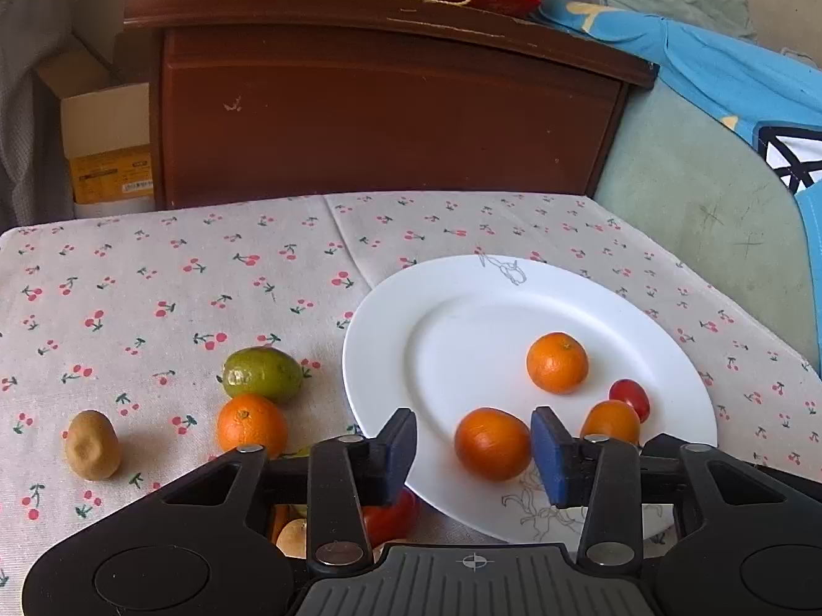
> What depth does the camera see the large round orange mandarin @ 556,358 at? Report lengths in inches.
9.0 inches.
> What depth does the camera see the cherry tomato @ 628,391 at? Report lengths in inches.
8.9 inches.
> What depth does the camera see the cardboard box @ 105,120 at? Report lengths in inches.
13.2 inches.
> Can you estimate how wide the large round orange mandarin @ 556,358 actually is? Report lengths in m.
0.031 meters.
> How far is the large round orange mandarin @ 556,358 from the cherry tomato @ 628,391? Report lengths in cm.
4.3 centimeters.
